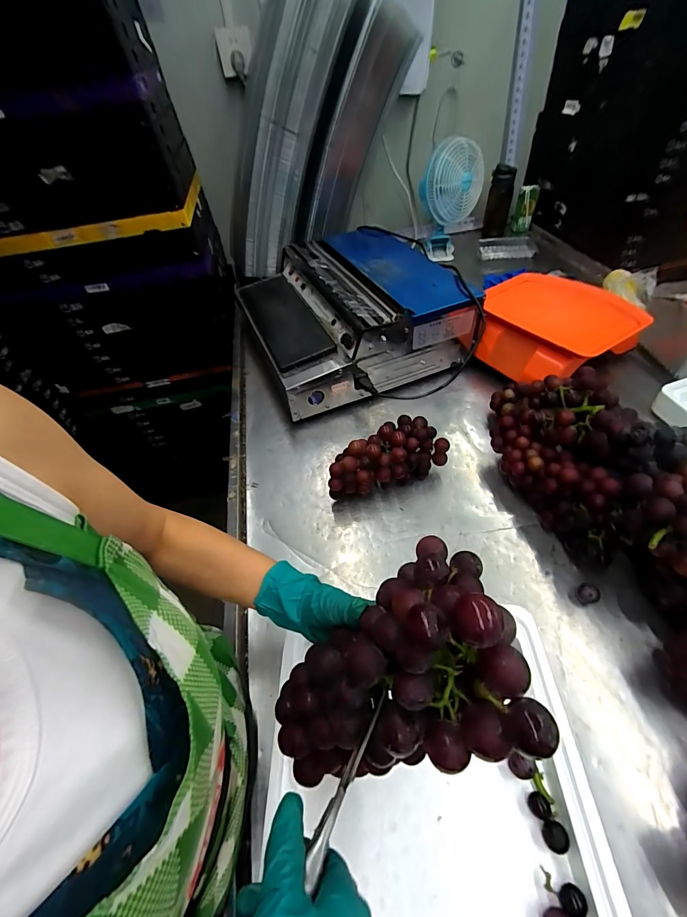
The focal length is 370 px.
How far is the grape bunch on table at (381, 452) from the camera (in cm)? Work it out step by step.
Edge pixels: (328, 482), (449, 443)
True size: about 22.6 cm
Size in pixels = sqrt((449 - 328)^2 + (482 - 443)^2) = 127 px
Depth = focal length * true size / size in pixels = 370 * 22.6 / 127 = 65.8 cm
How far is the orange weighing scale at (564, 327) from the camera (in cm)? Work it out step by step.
Edge pixels: (485, 294), (652, 322)
True size: about 37.4 cm
Size in pixels = sqrt((652 - 485)^2 + (322 - 294)^2) = 169 px
Depth = focal length * true size / size in pixels = 370 * 37.4 / 169 = 81.9 cm
